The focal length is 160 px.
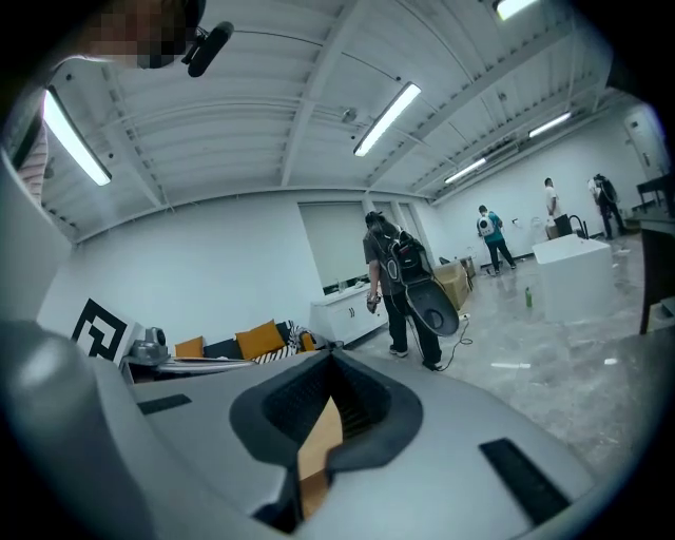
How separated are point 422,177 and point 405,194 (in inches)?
24.60

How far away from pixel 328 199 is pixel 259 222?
1372 mm

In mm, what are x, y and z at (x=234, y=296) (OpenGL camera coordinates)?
(-1306, -312, -1880)

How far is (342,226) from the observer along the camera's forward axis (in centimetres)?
303.4

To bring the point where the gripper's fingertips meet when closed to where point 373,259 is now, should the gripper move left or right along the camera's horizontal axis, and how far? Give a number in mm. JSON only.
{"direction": "right", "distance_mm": 351}

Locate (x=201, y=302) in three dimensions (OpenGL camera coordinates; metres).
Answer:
(-1.694, -0.372, -1.678)

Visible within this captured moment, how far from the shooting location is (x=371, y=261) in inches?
53.85

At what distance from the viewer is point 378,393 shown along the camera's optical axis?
0.071 meters

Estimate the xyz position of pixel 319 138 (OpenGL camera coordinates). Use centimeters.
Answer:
(-20.8, 182.6, -177.9)

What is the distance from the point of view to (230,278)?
1899mm

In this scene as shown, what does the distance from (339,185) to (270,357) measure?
117.47 inches

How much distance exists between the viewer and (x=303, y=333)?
1598 mm

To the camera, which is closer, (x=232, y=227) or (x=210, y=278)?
(x=210, y=278)

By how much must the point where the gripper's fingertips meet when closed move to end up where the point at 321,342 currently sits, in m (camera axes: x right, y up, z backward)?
(-0.191, -0.980, -2.157)

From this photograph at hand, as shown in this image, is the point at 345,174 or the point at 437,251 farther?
the point at 437,251

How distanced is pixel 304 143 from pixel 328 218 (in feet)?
4.521

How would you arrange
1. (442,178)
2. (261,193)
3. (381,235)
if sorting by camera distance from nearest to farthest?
(381,235) → (261,193) → (442,178)

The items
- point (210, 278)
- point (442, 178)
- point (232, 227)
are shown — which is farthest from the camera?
point (442, 178)

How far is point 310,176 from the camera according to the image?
8.317 feet

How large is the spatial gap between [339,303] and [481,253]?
4.661 meters

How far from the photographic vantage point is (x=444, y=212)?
4.336 metres

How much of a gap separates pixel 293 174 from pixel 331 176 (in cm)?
73.7

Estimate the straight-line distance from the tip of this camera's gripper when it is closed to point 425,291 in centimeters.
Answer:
121.3

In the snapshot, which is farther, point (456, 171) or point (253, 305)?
point (456, 171)

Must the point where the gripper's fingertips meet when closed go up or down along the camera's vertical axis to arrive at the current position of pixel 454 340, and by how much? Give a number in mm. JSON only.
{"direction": "down", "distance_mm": 655}

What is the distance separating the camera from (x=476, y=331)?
130.8cm

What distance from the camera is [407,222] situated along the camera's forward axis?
3.946 metres
